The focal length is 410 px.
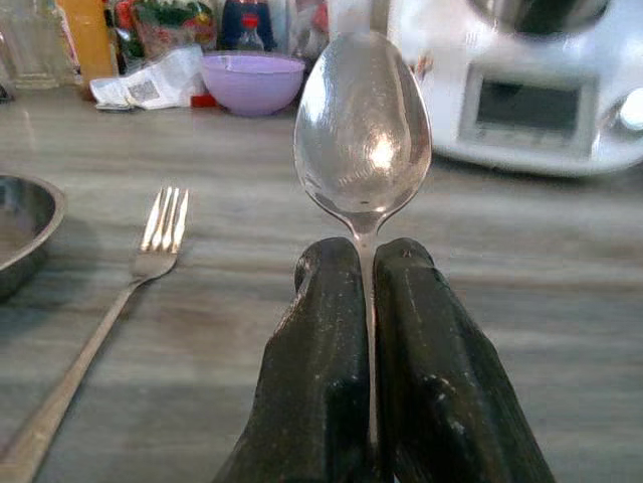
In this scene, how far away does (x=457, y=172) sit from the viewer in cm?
39.8

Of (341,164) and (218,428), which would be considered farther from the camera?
(218,428)

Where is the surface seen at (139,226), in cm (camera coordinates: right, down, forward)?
(-12.1, -0.6, 26.9)

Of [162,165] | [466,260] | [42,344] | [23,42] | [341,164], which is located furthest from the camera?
[23,42]

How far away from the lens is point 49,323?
0.19 meters

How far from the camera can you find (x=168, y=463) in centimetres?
13.8

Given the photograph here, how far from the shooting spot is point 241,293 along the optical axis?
0.717 ft

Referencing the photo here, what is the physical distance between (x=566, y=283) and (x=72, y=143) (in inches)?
17.72

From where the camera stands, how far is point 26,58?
59.2 cm

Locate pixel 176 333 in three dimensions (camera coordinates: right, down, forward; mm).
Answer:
(-69, 46, 190)

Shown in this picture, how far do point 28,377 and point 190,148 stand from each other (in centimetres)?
29.0

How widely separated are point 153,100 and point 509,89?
444mm

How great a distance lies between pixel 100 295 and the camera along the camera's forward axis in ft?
0.69

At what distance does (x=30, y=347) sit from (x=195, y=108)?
0.44 metres

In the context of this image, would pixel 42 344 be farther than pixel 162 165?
No

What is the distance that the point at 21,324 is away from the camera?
188 millimetres

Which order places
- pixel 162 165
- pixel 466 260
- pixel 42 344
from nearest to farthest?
pixel 42 344 → pixel 466 260 → pixel 162 165

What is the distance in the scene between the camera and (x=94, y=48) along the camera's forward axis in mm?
533

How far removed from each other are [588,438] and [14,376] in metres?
0.23

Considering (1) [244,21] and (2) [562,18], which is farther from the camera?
(1) [244,21]

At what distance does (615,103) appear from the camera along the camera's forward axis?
378 mm

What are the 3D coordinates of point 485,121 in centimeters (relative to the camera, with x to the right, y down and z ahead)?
(15.7, -11.0, 39.1)

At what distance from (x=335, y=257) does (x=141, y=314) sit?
149mm
